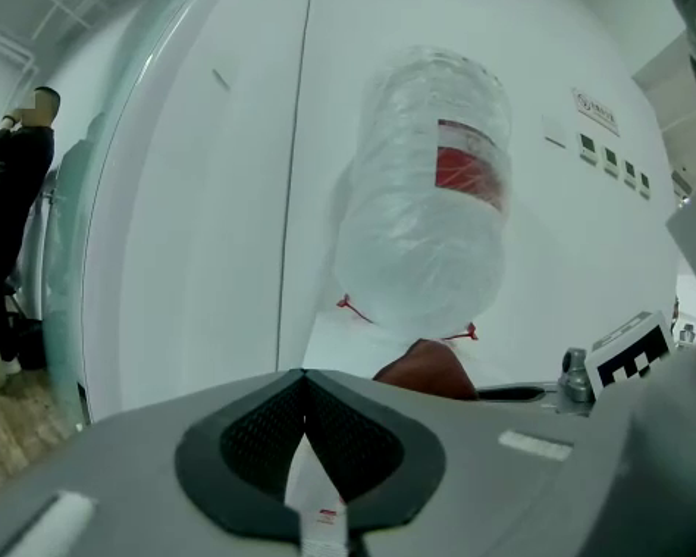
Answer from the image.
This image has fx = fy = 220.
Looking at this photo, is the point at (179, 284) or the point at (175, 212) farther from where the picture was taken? The point at (179, 284)
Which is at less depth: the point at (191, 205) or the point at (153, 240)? The point at (153, 240)
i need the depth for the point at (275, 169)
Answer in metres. 0.491 metres
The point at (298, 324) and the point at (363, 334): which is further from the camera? The point at (298, 324)
